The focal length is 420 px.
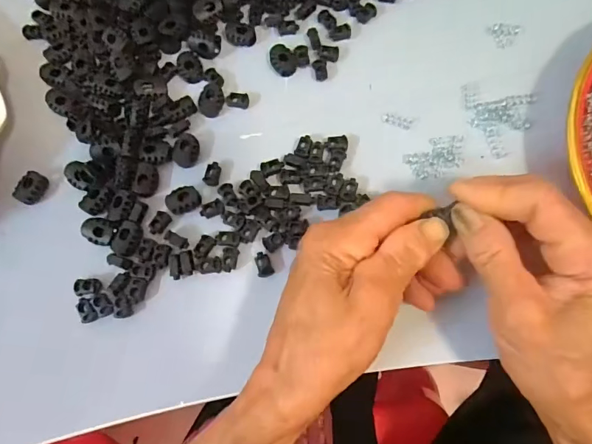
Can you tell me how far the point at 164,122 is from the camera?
0.961ft

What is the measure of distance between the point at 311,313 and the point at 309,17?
226mm

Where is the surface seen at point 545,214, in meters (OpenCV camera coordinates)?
(0.113, -0.003, 0.186)

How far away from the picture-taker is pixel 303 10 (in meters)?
0.309

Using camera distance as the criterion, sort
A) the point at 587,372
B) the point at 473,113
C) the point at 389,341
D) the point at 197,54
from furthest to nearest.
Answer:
the point at 197,54 → the point at 473,113 → the point at 389,341 → the point at 587,372

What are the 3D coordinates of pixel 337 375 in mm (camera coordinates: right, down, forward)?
(18, 68, 187)

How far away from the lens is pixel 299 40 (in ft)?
0.991

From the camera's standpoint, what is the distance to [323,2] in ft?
1.010

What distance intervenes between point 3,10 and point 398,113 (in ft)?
1.019

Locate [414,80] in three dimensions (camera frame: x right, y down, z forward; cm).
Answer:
(8.3, -9.8, 29.0)

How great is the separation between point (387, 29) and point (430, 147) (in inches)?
3.80

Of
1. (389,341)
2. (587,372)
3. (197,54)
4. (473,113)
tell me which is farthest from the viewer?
(197,54)

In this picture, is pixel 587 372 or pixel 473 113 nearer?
pixel 587 372

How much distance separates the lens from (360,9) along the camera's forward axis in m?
0.302

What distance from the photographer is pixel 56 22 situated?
1.053ft

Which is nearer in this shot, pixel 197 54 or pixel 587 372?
pixel 587 372

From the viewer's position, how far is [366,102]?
0.952 ft

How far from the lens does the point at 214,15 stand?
0.307m

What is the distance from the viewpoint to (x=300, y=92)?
298mm

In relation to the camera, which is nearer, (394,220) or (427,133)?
(394,220)

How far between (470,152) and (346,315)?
0.152 meters

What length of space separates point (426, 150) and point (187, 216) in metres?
0.162

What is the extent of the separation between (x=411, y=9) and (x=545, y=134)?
0.131 metres
